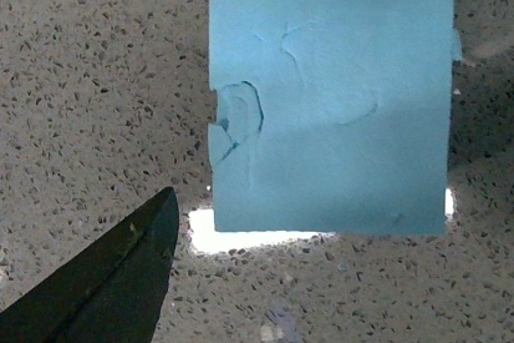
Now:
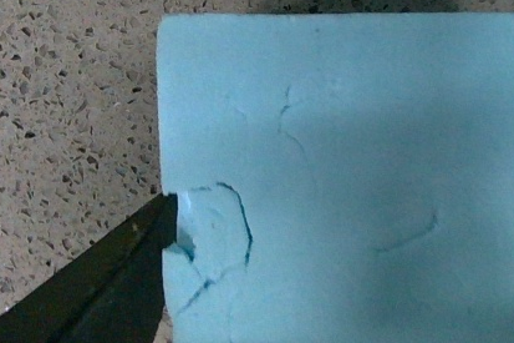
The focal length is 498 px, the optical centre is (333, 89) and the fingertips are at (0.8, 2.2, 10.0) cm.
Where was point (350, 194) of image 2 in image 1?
[323, 88]
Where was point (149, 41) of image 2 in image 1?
[193, 21]
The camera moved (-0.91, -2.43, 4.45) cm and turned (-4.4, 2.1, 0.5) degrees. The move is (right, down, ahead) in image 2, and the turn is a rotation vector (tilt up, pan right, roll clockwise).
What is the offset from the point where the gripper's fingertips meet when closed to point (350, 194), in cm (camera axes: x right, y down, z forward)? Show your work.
In image 1: (323, 88)
Lens distortion: small
Without the rotation = (323, 88) rotated by (4.4, -2.1, -0.5) degrees = (304, 50)
Disparity in y = 50 − 194 = -144 px
Pixels from centre = 50 − 89 = -39 px
Depth = (focal length × move down − pixels from centre × move ahead) ÷ disparity = (498 × (-2.43) − (-39) × 4.45) ÷ (-144) = (-1210.14 − (-173.55)) ÷ (-144) = -1036.59 ÷ (-144) = 7.2 cm
Right of the camera = (x − centre x) × depth ÷ focal length = (350 − 333) × 7.2 ÷ 498 = 0.2 cm
Down from the camera = (y − centre y) × depth ÷ focal length = (194 − 89) × 7.2 ÷ 498 = 1.5 cm
Offset = (right, down, depth) − fingertips = (0.2, 1.5, 7.2) − (0.8, 2.2, 10.0) = (-0.6, -0.7, -2.8) cm
Between the fingers? no
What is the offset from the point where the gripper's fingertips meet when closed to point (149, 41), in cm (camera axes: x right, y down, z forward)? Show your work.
In image 1: (193, 21)
Lens distortion: small
Without the rotation = (193, 21) rotated by (4.4, -2.1, -0.5) degrees = (170, -18)
Disparity in y = -18 − 41 = -59 px
Pixels from centre = -18 − 89 = -107 px
Depth = (focal length × move down − pixels from centre × move ahead) ÷ disparity = (498 × (-2.43) − (-107) × 4.45) ÷ (-59) = (-1210.14 − (-476.15)) ÷ (-59) = -733.99 ÷ (-59) = 12.4 cm
Right of the camera = (x − centre x) × depth ÷ focal length = (149 − 333) × 12.4 ÷ 498 = -4.6 cm
Down from the camera = (y − centre y) × depth ÷ focal length = (41 − 89) × 12.4 ÷ 498 = -1.2 cm
Offset = (right, down, depth) − fingertips = (-4.6, -1.2, 12.4) − (0.8, 2.2, 10.0) = (-5.4, -3.4, 2.4) cm
Between the fingers? no
